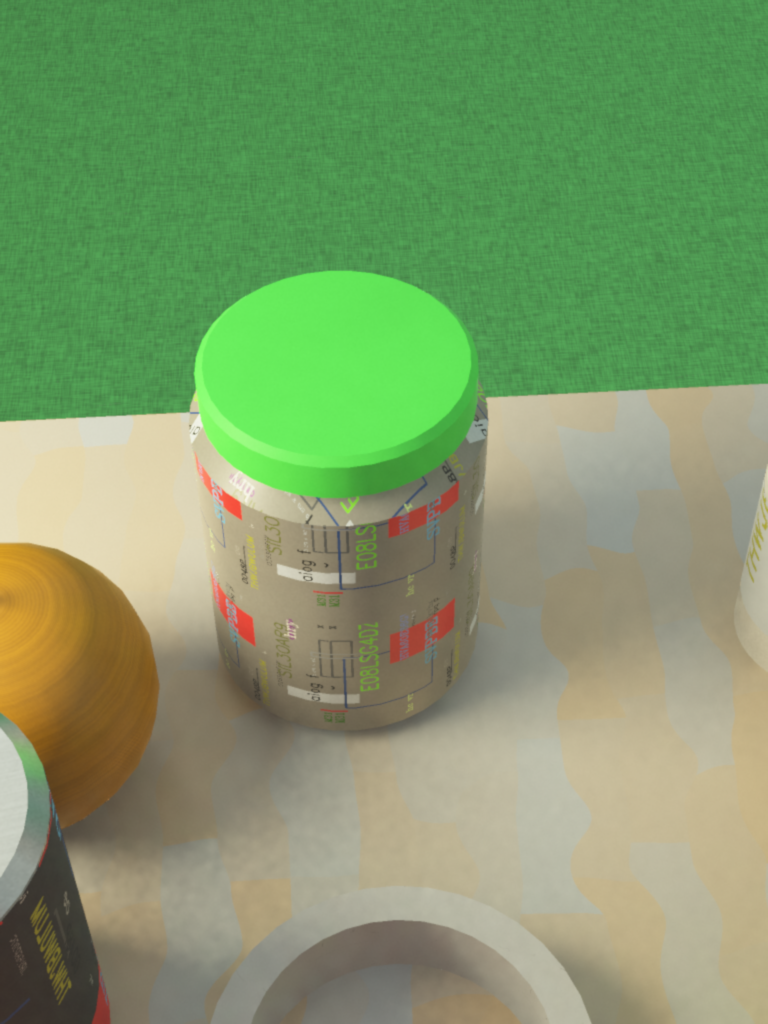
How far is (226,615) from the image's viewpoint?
489 millimetres

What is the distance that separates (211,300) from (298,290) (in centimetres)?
153.9

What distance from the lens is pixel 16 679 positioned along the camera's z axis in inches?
17.14

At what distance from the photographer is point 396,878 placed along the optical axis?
0.476 meters

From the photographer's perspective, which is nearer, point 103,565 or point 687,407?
point 103,565

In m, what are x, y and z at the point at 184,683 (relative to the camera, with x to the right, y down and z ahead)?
(-0.060, 0.052, 0.520)

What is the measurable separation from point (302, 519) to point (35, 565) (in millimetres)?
77

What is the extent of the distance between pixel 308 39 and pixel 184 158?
0.986 ft

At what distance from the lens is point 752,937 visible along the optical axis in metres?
0.463

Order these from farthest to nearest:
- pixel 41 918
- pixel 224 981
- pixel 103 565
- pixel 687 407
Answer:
pixel 687 407 → pixel 103 565 → pixel 224 981 → pixel 41 918

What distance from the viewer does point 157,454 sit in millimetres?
584

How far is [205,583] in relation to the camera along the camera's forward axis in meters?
0.546

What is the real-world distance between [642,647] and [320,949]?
0.147 m

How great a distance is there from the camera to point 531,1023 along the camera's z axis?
17.31 inches

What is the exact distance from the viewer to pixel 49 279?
6.588 feet

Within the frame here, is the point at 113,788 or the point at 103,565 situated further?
the point at 103,565

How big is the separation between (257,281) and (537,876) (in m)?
1.582

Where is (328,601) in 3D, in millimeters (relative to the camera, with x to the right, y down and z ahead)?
(-15, 24, 456)

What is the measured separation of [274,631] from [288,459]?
2.67 inches

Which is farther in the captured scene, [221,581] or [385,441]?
[221,581]

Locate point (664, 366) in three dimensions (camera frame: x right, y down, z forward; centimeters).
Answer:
(30.9, -16.0, 190.1)

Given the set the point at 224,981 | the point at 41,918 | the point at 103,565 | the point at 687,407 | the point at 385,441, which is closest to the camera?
the point at 41,918

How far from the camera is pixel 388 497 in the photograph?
0.435 meters
